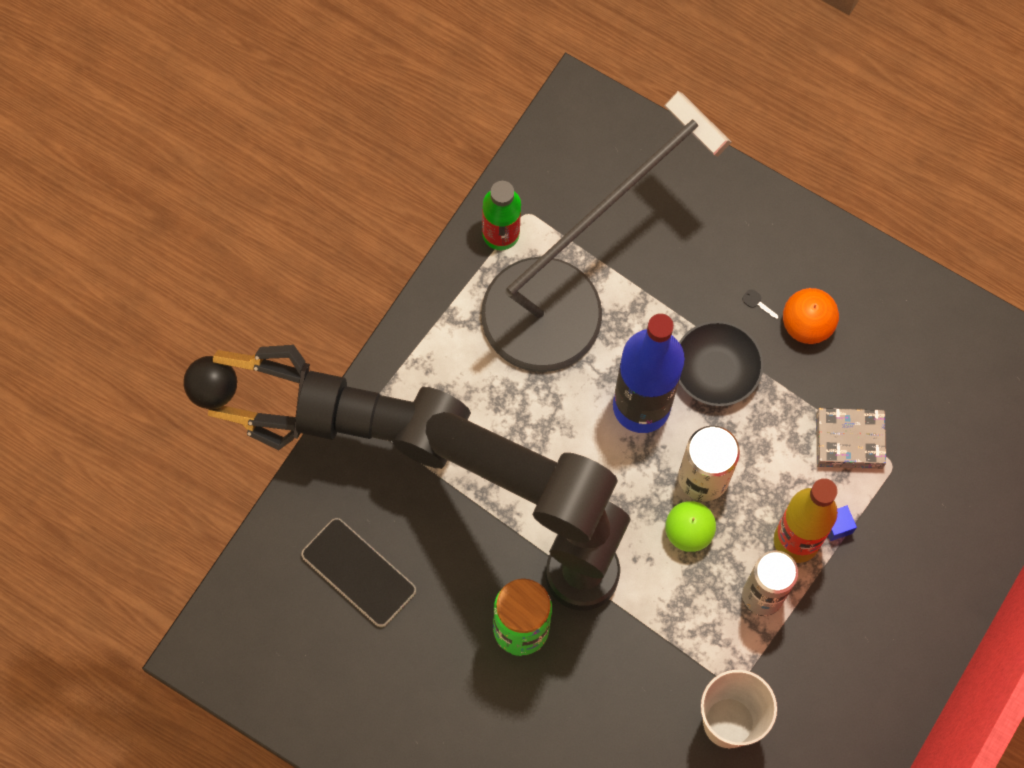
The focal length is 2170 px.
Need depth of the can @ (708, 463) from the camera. 8.7 ft, roughly.
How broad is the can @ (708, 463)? My estimate is 0.2 ft.
